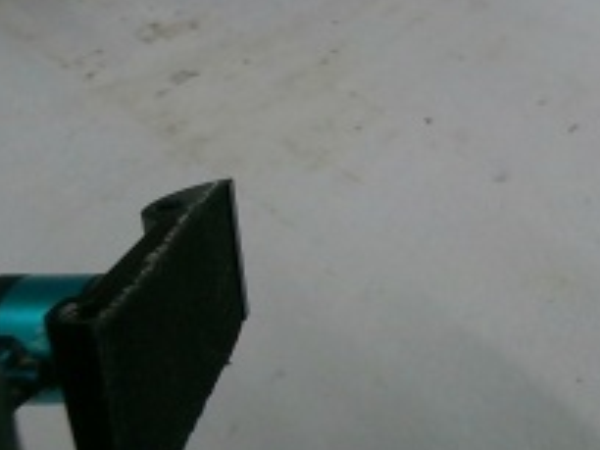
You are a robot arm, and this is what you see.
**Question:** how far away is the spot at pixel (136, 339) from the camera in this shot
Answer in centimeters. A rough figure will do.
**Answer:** 7 centimeters.

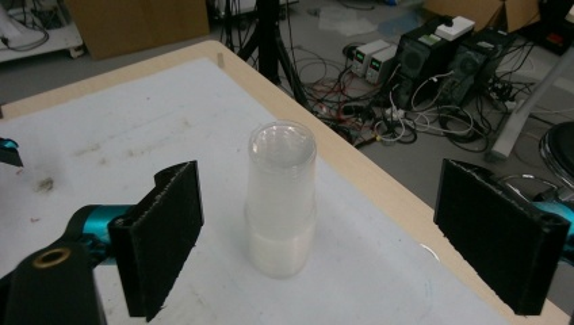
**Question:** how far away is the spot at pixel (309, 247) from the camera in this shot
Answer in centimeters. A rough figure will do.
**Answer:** 30 centimeters.

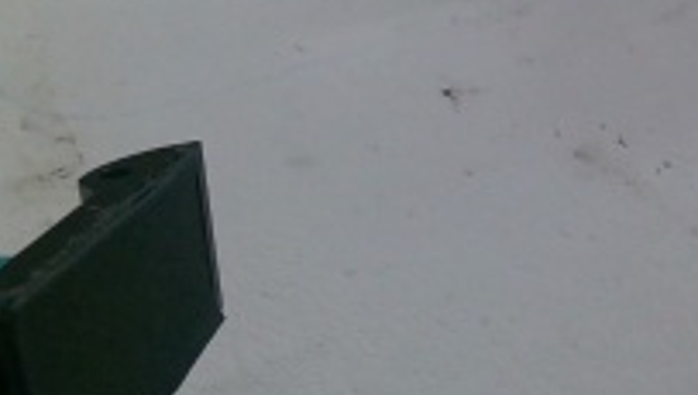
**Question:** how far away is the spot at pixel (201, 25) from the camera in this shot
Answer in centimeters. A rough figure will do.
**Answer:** 28 centimeters.

